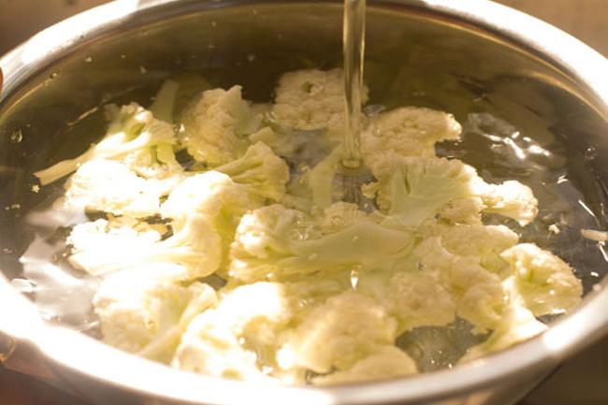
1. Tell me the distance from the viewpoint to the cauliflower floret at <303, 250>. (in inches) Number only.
16.7
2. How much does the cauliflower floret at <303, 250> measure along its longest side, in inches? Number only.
2.6
